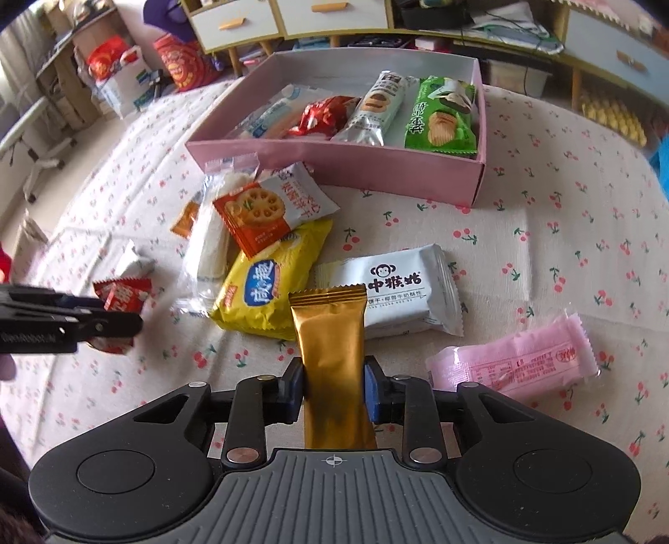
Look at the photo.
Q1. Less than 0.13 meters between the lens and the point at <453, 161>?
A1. nope

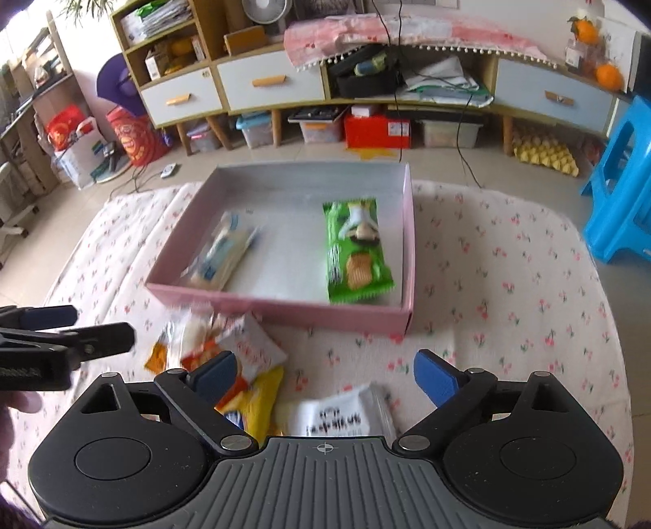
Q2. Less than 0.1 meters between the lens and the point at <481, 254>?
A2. nope

